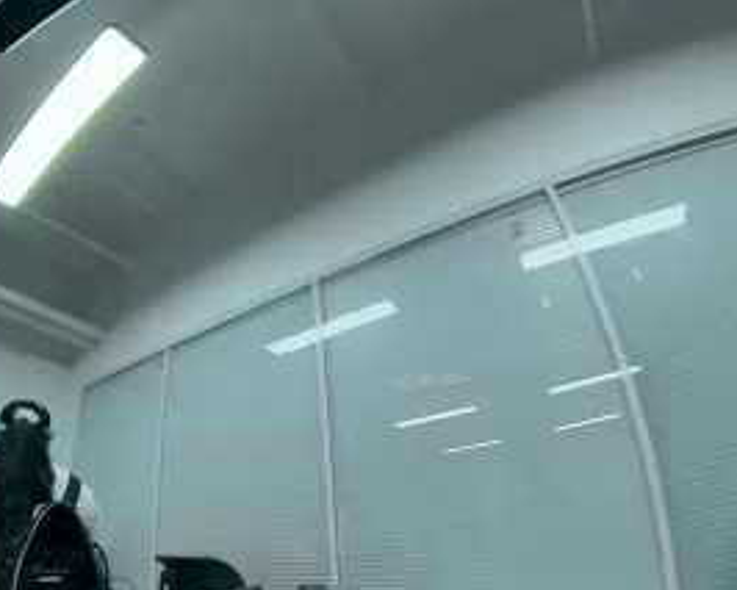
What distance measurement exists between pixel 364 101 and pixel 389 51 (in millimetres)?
358

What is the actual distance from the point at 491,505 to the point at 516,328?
2.230 ft

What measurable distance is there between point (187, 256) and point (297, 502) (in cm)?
204.5

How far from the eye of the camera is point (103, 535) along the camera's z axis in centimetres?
203.9

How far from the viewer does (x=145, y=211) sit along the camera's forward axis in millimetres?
3280

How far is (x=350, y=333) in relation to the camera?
1986mm

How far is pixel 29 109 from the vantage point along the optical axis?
2.285 meters

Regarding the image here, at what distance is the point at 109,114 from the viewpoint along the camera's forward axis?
8.334ft

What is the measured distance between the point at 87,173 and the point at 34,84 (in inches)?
32.64

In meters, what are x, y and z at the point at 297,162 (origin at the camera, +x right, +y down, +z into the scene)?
(-0.452, -0.907, 2.802)

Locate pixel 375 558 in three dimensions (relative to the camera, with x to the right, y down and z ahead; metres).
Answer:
(0.062, 0.999, 1.423)

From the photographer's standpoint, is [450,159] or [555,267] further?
[450,159]

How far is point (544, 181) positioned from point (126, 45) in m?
1.892

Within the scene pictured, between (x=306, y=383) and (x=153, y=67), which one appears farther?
(x=153, y=67)

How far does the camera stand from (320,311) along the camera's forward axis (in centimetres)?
212.3

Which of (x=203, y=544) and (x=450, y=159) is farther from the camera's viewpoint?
(x=450, y=159)

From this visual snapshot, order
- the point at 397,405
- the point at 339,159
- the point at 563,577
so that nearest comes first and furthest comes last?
1. the point at 563,577
2. the point at 397,405
3. the point at 339,159

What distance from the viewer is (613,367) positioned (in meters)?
1.436

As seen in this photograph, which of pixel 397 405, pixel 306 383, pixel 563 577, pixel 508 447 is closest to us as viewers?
pixel 563 577

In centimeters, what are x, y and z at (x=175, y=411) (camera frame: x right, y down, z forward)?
(-114.5, 68.4, 225.6)

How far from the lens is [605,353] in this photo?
1472 mm

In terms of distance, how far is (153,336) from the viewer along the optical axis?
2684 millimetres

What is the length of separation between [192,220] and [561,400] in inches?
110.69
